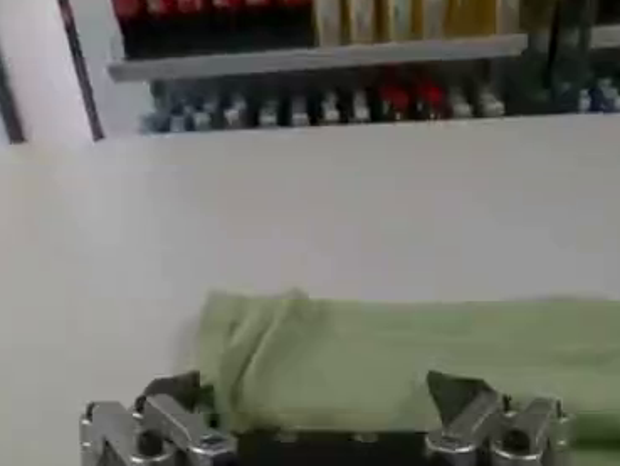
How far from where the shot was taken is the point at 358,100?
4.373ft

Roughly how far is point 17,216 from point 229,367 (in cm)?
25.7

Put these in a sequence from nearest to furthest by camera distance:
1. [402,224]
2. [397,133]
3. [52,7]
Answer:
[402,224]
[397,133]
[52,7]

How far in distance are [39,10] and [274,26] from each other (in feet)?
3.40

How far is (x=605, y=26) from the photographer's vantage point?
112.7cm

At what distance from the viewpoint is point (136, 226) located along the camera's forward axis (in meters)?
0.39

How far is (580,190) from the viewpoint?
15.43 inches

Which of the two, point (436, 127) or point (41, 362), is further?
point (436, 127)

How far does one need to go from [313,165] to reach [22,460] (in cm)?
30.7

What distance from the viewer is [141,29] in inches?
46.93

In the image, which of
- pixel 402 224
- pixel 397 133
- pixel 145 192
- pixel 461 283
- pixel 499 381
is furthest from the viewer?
pixel 397 133

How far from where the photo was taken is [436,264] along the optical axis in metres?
0.32

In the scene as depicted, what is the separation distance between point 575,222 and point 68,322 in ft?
1.02

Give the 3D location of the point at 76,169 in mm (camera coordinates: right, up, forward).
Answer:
(-207, 56, 482)

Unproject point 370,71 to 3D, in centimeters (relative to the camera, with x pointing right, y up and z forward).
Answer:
(14.8, 39.8, 139.0)

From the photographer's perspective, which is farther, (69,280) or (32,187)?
(32,187)

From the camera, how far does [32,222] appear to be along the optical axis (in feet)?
1.31

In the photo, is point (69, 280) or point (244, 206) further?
point (244, 206)

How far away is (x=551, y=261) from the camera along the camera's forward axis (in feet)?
1.05

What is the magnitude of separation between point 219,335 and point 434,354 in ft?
0.34

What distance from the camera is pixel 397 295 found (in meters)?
0.30

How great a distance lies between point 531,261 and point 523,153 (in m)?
0.16

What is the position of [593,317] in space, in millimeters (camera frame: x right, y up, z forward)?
(136, -41, 272)
